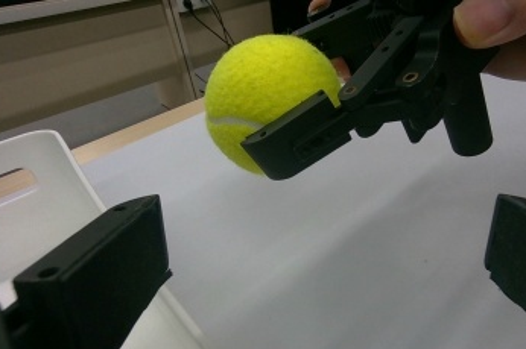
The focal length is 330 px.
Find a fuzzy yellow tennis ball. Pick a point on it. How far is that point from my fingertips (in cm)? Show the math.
Where the fingertips would meet: at (327, 204), depth ~ 11.4 cm
Fuzzy yellow tennis ball: at (274, 70), depth ~ 13.4 cm
Forward = object depth - fingertip depth = 13.4 - 11.4 = 2.0 cm
Right of the fingertips ~ -2.0 cm
Down from the fingertips ~ -5.3 cm
Total distance = sqrt(forward**2 + right**2 + down**2) = sqrt(2.0**2 + (-2.0)**2 + (-5.3)**2) = 6.0 cm
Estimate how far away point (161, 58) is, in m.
1.532
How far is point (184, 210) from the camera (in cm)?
30.3
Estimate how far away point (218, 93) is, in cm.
14.2
